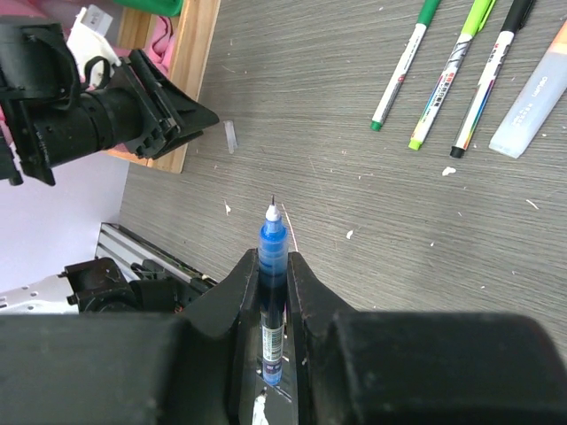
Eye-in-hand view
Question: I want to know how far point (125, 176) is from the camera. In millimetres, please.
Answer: 731 mm

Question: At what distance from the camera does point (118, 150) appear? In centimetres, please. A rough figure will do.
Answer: 57 cm

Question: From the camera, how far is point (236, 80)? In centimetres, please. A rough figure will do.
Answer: 48 cm

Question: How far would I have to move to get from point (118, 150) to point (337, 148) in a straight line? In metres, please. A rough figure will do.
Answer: 0.39 m

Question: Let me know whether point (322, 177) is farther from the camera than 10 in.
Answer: yes

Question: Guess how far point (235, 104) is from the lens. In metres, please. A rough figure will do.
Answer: 0.48 m

